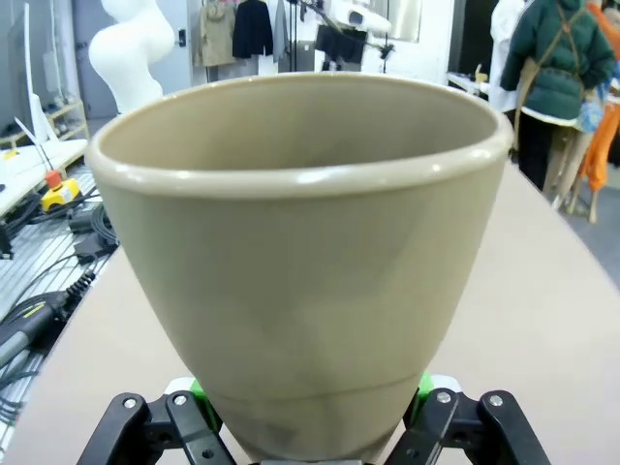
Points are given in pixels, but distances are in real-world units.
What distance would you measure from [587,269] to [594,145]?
94.46 inches

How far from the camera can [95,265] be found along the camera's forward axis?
536mm

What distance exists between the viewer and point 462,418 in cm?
8.5

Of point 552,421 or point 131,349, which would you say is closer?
point 552,421

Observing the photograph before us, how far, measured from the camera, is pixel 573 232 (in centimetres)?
40.5

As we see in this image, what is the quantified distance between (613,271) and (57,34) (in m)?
4.623

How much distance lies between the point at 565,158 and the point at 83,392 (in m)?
2.348

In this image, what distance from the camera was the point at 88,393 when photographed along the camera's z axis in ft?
0.693

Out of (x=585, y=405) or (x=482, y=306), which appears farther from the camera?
(x=482, y=306)

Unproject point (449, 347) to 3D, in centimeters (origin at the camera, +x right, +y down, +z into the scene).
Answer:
(11.3, 8.2, 26.2)

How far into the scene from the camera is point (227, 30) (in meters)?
3.125

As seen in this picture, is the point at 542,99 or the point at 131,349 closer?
the point at 131,349

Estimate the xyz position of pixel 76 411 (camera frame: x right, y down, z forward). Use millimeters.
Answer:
(-172, 122, 197)

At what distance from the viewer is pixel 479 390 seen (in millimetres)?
227

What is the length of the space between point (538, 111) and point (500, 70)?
1.592ft

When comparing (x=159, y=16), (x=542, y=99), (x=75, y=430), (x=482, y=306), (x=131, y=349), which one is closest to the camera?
(x=75, y=430)

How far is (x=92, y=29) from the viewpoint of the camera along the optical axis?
3246 millimetres

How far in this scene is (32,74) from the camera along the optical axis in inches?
78.41

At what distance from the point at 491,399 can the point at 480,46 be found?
4364 millimetres

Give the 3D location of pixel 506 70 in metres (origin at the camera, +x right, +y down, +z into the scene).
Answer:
(1.041, -0.933, 1.508)

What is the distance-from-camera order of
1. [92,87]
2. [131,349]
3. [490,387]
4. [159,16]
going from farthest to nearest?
[92,87] → [159,16] → [131,349] → [490,387]

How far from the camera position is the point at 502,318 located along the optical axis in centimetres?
28.5

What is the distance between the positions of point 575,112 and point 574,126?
0.895 ft
